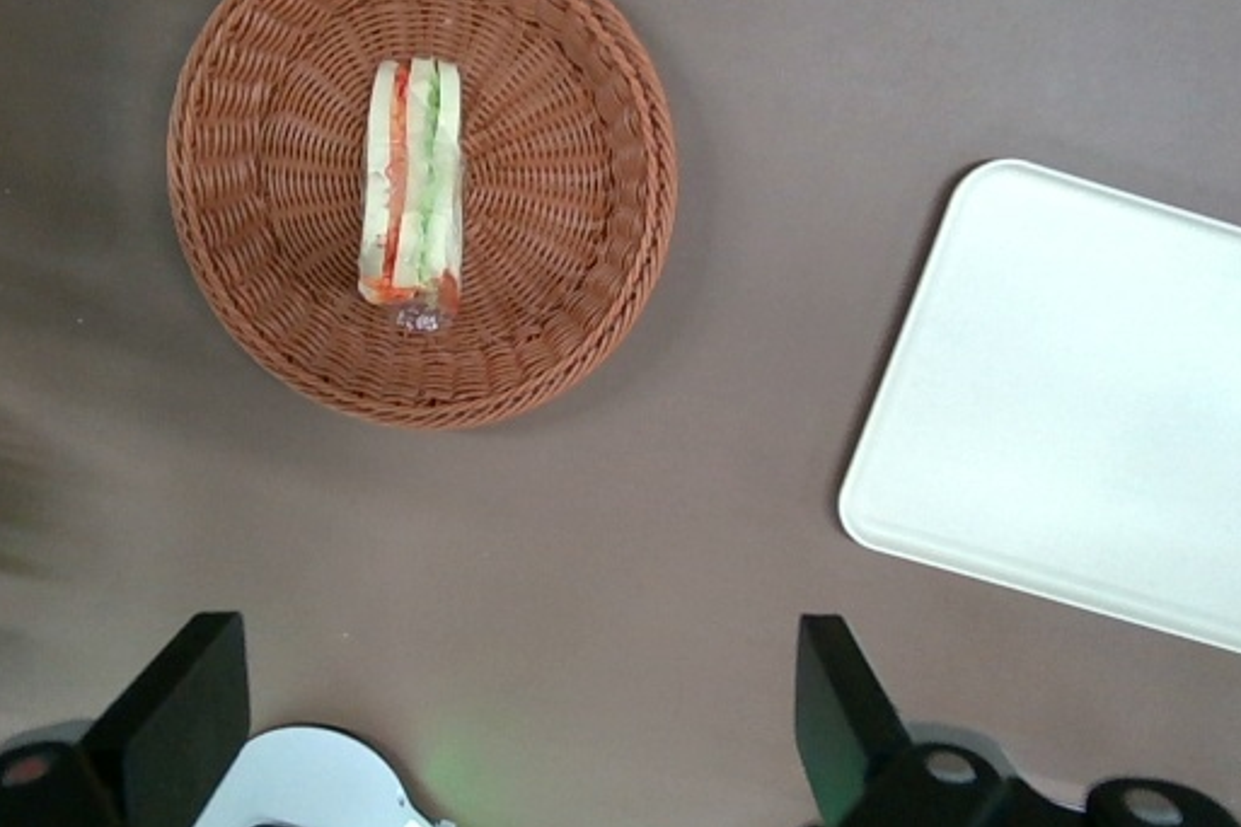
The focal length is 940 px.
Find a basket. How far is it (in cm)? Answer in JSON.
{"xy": [593, 301], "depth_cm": 56.9}
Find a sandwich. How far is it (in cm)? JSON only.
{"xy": [417, 184], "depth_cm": 49.7}
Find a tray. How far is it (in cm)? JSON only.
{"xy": [1126, 424], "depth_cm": 60.5}
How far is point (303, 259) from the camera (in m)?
0.594
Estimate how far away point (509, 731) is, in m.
0.679
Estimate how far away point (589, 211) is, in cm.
57.7
